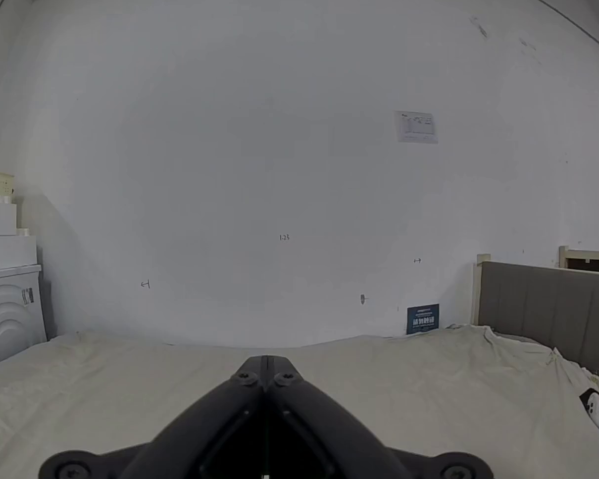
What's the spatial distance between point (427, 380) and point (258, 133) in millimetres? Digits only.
1165
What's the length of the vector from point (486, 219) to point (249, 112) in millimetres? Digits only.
1300
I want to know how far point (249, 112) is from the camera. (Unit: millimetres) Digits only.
1189
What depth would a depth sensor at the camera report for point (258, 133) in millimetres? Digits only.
1192
